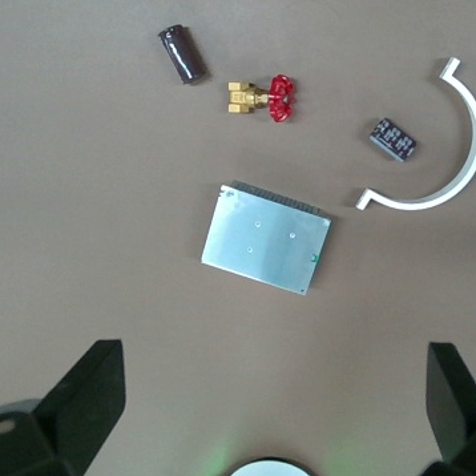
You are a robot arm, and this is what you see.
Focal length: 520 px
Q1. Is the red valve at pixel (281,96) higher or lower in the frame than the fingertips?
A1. Higher

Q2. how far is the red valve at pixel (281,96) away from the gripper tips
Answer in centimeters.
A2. About 42 centimeters

